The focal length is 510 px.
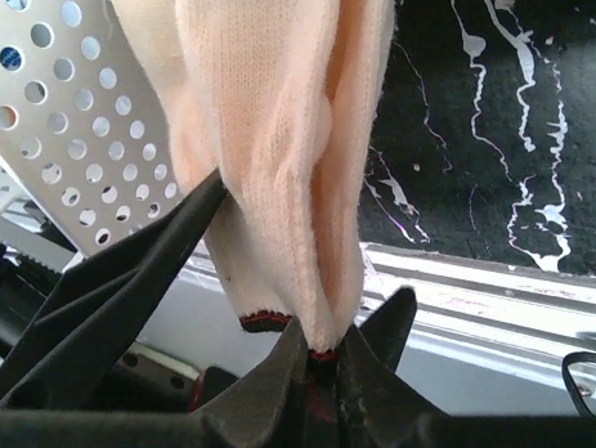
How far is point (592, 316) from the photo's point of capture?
206 millimetres

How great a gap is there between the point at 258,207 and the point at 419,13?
77mm

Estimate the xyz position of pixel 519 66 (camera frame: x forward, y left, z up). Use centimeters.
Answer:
(14.5, -6.4, 4.6)

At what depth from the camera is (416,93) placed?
0.571 feet

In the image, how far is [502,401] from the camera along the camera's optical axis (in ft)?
1.004

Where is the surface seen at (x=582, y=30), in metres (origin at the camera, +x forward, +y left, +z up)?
(0.128, -0.074, 0.050)

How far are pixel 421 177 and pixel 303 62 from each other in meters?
0.096

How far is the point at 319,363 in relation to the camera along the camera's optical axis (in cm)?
12.0

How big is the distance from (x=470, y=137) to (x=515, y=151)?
1.6cm

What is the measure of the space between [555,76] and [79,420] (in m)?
0.150

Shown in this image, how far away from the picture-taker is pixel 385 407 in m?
0.078

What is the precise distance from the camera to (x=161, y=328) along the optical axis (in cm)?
71.2

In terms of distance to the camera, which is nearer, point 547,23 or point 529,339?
point 547,23

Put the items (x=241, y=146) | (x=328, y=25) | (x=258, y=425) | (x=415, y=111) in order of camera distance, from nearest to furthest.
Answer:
(x=258, y=425), (x=328, y=25), (x=241, y=146), (x=415, y=111)

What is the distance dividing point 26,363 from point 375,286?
190 millimetres

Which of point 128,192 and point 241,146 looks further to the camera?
point 128,192

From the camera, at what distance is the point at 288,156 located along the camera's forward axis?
0.123 metres

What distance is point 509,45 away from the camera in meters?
0.143

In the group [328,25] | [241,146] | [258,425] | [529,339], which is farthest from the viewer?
[529,339]

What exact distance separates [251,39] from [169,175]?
0.546 ft

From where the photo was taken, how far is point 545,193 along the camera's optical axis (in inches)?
6.84

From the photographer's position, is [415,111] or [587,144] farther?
[415,111]

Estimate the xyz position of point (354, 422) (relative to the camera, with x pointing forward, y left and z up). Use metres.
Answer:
(0.072, -0.008, -0.029)
